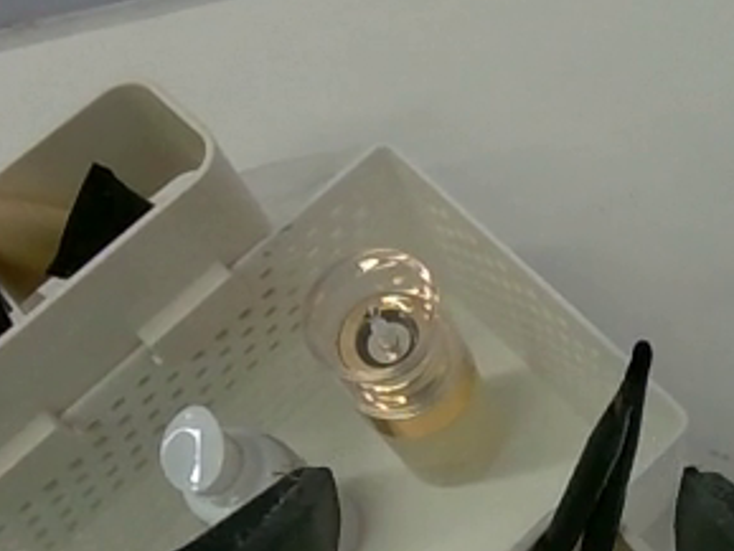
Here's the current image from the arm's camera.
Q1. The surface at (620, 524) from the surface at (270, 237), distance? Use cm. Leave out the unit.
A1. 13.5

Q2. Hey, which is nearer the camera, the surface at (265, 392) or the surface at (87, 184)?
A2. surface at (87, 184)

Q3. depth of the surface at (260, 227)
Use cm. Leave out the unit.
A3. 28.2

Q4. How do the surface at (730, 435) and the surface at (620, 524) compare, which is closer to the camera?
A4. surface at (620, 524)

Q5. From where this photo was taken, how far away is the surface at (435, 85)? Use cm. Leave out the unit.
A5. 41.1

Q6. Along the viewing direction, how far away is the surface at (270, 237)? Use cm. Leave out the unit.
A6. 28.1

